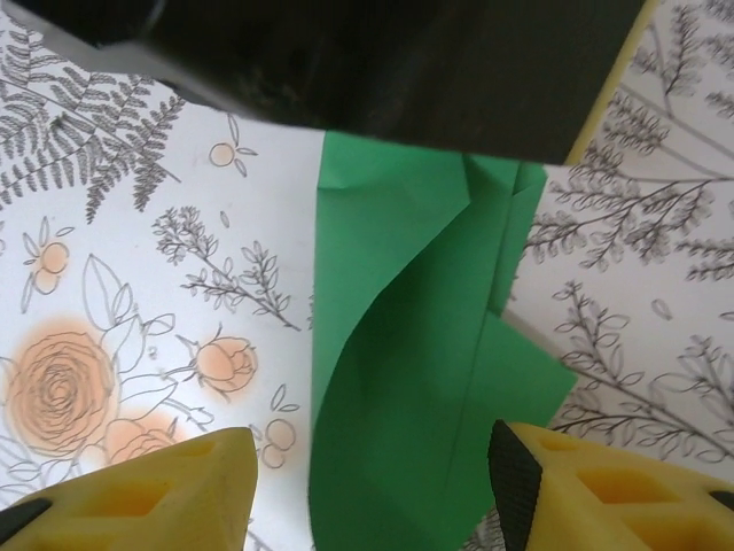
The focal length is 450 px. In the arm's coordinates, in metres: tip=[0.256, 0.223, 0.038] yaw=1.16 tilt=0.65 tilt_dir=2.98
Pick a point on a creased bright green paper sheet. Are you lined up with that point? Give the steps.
Creased bright green paper sheet: pixel (421, 229)
Spot straight below the gripper: (393, 428)
Error right in the image ≈ 0.010 m
Error up in the image ≈ 0.050 m
Image right, in the arm's axes = (cos(yaw), sin(yaw)) = (cos(1.16), sin(1.16)) = (0.399, 0.917)
Image up, in the arm's axes = (-sin(yaw), cos(yaw)) = (-0.917, 0.399)
Move = error right * image right + error up * image up = 0.010 * (0.399, 0.917) + 0.050 * (-0.917, 0.399) = (-0.042, 0.029) m
Goal = tip + move = (0.256, 0.223) + (-0.042, 0.029) = (0.214, 0.252) m
Distance to move = sqrt((-0.042)^2 + 0.029^2) = 0.051 m
Lined up (within 0.02 m)? 0.051 >= 0.02, so no
